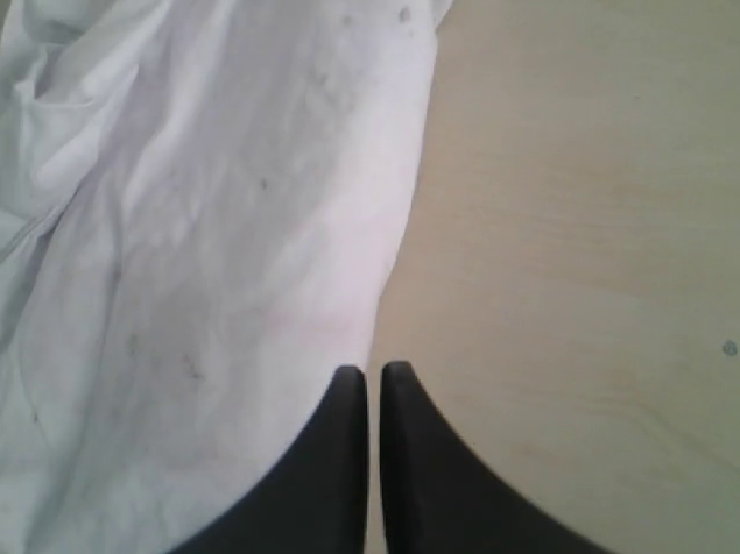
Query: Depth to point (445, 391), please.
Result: about 23.2 centimeters
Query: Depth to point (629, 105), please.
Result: about 21.9 centimeters
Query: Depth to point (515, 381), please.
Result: about 22.2 centimeters
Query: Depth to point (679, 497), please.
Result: about 19.7 centimeters
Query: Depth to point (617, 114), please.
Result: about 22.1 centimeters
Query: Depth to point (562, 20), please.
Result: about 23.5 centimeters
